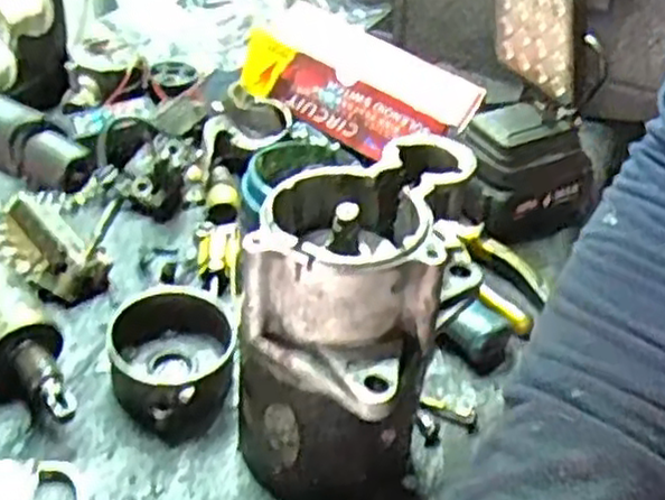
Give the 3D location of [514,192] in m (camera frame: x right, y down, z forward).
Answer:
(0.152, -0.048, 0.683)

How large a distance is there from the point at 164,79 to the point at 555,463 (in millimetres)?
623

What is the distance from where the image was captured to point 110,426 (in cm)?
53.1

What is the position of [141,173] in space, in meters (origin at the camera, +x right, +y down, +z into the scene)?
(-0.160, -0.065, 0.698)

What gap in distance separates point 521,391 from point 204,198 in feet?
1.420

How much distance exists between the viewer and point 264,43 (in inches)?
28.90

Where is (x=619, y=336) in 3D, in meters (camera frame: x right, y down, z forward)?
(0.110, 0.033, 0.314)

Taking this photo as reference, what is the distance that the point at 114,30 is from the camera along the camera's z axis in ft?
2.838

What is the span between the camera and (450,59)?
0.868 meters

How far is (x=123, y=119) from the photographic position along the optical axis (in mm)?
730

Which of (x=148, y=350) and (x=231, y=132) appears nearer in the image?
(x=148, y=350)

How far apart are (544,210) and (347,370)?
0.362 meters

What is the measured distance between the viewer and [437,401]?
57.6 cm

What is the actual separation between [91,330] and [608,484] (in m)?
0.402

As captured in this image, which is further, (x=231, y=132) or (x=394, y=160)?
(x=231, y=132)

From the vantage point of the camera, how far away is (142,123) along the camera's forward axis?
28.44 inches

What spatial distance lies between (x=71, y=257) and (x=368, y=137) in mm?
270

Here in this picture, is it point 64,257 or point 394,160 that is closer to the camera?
point 394,160

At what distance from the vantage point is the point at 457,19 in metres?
0.841

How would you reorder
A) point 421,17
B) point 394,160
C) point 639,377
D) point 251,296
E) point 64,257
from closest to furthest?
point 639,377 → point 251,296 → point 394,160 → point 64,257 → point 421,17

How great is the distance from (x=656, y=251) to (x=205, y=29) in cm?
64.3

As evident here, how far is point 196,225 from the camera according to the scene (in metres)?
0.689

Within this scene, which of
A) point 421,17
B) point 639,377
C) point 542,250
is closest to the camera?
point 639,377
